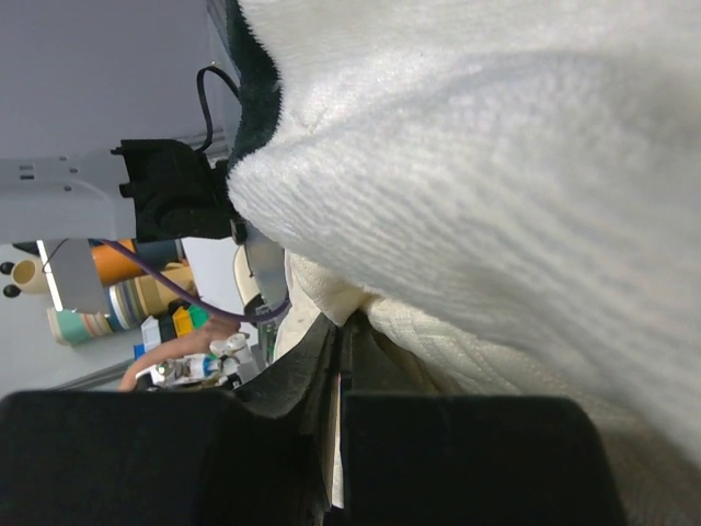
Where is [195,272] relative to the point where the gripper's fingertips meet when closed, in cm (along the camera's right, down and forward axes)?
(-89.7, 4.4, 221.5)

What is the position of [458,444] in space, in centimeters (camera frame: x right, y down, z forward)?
(0.7, 1.3, 3.1)

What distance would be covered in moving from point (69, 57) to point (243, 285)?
2.873 ft

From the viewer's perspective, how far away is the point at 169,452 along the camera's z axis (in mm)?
31

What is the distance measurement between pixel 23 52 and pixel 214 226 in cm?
36.8

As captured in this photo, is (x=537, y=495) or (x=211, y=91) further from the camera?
(x=211, y=91)

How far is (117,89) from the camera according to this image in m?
0.604

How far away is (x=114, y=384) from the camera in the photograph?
222.9cm

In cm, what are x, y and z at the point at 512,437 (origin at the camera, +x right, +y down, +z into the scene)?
(1.1, 1.3, 3.2)

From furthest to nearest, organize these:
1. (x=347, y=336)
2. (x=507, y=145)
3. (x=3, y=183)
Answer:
(x=3, y=183), (x=347, y=336), (x=507, y=145)

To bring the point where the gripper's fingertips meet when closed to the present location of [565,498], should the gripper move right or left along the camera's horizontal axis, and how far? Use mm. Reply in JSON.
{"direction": "right", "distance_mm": 19}

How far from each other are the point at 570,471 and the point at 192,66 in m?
0.709

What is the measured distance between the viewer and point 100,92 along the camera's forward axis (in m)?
0.596

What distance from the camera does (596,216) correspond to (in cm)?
5.0

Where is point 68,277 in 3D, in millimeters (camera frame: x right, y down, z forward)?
(-545, 32, 798)

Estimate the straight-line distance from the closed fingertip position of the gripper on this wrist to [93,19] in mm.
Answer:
569

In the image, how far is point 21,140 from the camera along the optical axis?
1.994 feet

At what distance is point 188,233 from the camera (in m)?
0.386

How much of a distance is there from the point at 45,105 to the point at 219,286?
5.484 feet

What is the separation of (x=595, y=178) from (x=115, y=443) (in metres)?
0.055

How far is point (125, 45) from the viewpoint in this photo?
0.553 meters

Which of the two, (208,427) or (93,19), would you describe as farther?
(93,19)

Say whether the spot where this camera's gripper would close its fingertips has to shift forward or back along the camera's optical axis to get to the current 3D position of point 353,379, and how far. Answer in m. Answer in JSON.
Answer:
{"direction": "back", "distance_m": 0.066}

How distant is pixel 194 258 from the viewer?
2403 millimetres

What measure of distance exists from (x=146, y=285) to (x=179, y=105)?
199.6 cm

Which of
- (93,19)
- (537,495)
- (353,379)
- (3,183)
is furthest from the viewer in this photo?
(93,19)
